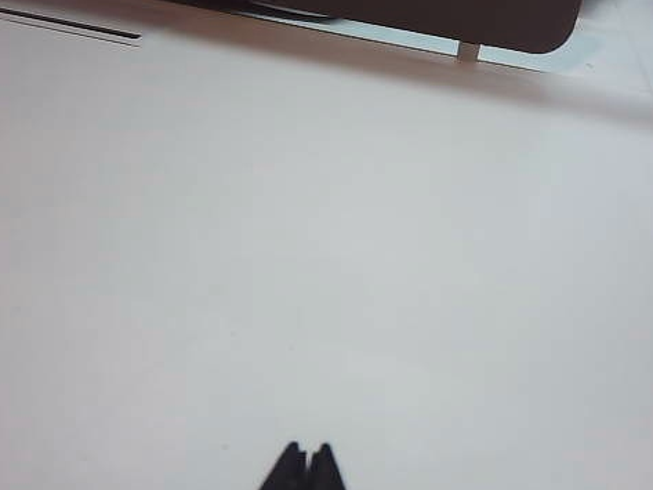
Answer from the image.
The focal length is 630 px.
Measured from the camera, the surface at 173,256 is 35.9 centimeters away.
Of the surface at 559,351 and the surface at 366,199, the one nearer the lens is the surface at 559,351.
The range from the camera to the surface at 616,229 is 42.5 centimeters.
